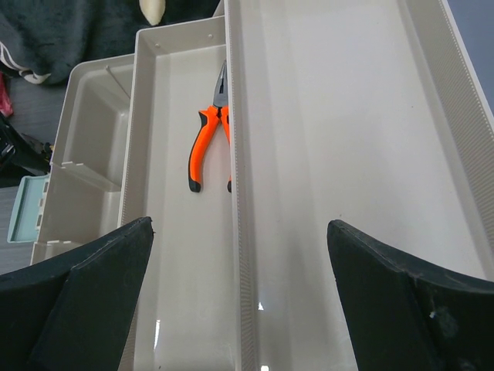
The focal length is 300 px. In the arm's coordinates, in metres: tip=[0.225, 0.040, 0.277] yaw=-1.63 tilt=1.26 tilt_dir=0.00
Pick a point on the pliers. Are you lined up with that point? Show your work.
Pliers: pixel (217, 114)
Going straight down, the gripper lands at: (257, 252)
Offset right in the picture ≈ -0.046 m
Offset up in the picture ≈ 0.158 m
Picture right, in the arm's axes = (cos(yaw), sin(yaw)) = (cos(-1.63), sin(-1.63)) = (-0.059, -0.998)
Picture up, in the arm's axes = (-sin(yaw), cos(yaw)) = (0.998, -0.059)
Move = offset right × picture right + offset up × picture up = -0.046 × (-0.059, -0.998) + 0.158 × (0.998, -0.059) = (0.160, 0.037) m
New position = tip + move = (0.225, 0.040) + (0.160, 0.037) = (0.385, 0.077) m
Length of the move = √(0.160² + 0.037²) = 0.164 m
Lined up (within 0.02 m)? 0.164 ≥ 0.02, so no
